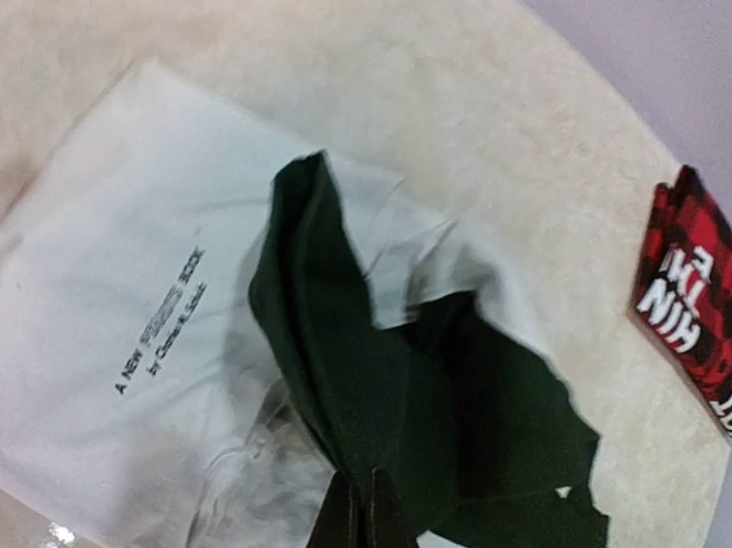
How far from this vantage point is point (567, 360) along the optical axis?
308mm

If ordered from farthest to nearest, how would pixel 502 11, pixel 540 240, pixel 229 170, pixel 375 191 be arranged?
pixel 502 11 > pixel 540 240 > pixel 375 191 > pixel 229 170

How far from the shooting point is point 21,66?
0.693 ft

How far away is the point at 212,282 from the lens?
0.232m

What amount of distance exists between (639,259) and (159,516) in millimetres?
434

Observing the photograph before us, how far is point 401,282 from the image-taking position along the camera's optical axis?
273mm

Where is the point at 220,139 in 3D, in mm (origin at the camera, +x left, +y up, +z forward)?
(89, 82, 252)

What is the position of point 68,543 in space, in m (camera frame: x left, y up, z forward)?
(0.156, -0.145, 0.167)

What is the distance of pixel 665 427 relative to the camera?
0.339m

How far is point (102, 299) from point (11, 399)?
3.06 inches

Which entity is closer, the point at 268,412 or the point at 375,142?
the point at 268,412

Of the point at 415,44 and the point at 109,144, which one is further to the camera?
the point at 415,44

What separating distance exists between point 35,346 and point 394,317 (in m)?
0.206

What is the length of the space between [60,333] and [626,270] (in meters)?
0.432

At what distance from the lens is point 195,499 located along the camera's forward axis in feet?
0.659

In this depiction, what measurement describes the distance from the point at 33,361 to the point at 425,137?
290 millimetres

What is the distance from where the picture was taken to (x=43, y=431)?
0.587 feet

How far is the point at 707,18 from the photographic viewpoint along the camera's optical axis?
314mm

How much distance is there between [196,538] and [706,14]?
24.31 inches

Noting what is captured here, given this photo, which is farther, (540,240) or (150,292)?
(540,240)

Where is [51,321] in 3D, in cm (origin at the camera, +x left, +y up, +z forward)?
(16.7, -2.7, 19.4)

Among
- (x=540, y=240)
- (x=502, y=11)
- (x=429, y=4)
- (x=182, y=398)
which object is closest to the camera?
(x=182, y=398)

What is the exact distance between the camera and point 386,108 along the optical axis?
0.302 metres
